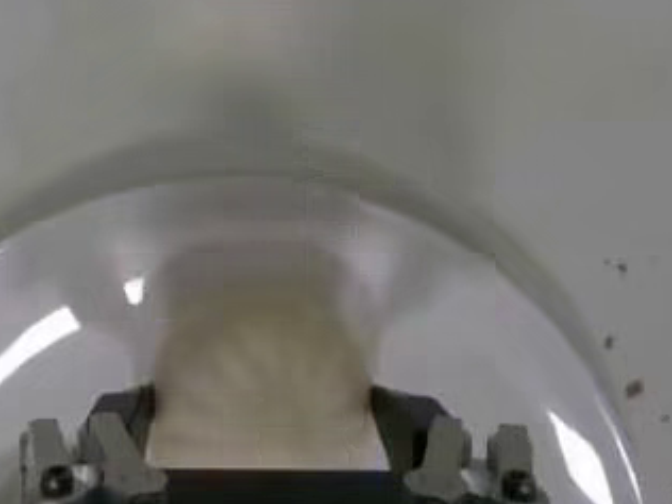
What's the depth of point (577,30) in this frame?
roughly 30.1cm
How far is point (215,118) from me, looking through this camera?
roughly 26.3cm
What is the depth value of point (390,362)?
roughly 27.2cm
Depth estimate for point (215,77), please.
roughly 26.4cm
depth of point (158,243)
roughly 24.6cm
i need the depth for point (656,234)
roughly 30.9cm
So how far away from us is point (605,460) in this picture?
roughly 29.1cm
